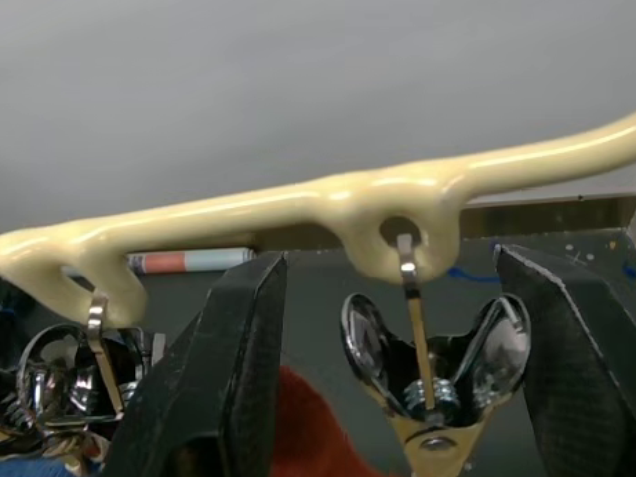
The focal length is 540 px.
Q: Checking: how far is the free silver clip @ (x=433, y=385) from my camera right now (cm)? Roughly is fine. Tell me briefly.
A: The distance from the camera to the free silver clip @ (x=433, y=385) is 9 cm.
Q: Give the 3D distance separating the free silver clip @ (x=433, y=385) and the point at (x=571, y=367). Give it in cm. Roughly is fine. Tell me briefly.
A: The free silver clip @ (x=433, y=385) and the point at (x=571, y=367) sit about 2 cm from each other.
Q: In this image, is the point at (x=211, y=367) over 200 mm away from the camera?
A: no
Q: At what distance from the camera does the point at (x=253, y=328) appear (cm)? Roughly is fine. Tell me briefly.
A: The point at (x=253, y=328) lies at roughly 8 cm from the camera.
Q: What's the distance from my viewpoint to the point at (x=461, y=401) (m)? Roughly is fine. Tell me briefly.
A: From the viewpoint of this photo, the point at (x=461, y=401) is 0.09 m away.
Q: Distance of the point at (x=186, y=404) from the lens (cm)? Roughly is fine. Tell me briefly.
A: The distance between the lens and the point at (x=186, y=404) is 7 cm.
